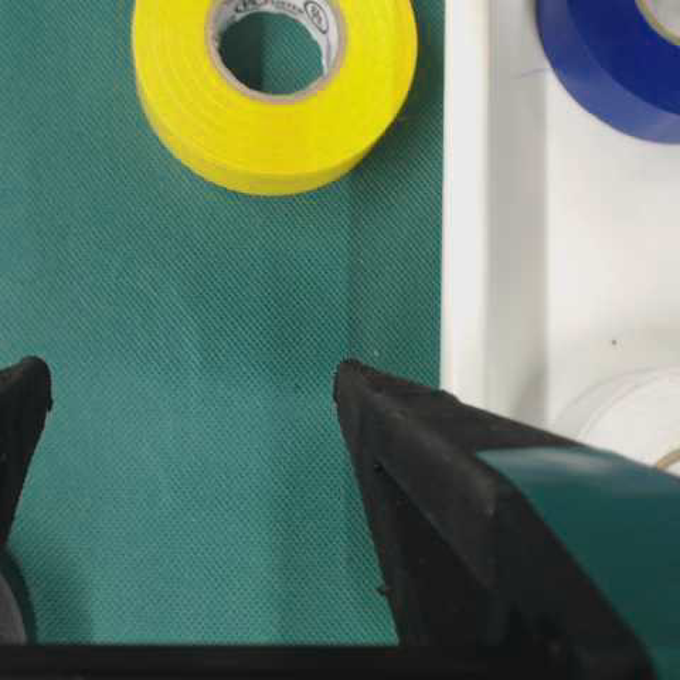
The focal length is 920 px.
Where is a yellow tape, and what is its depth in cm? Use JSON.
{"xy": [252, 142], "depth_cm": 23.4}
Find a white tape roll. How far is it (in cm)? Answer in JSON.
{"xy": [628, 417], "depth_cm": 23.1}
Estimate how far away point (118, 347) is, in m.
0.25
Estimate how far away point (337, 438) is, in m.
0.25
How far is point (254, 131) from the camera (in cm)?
23.5
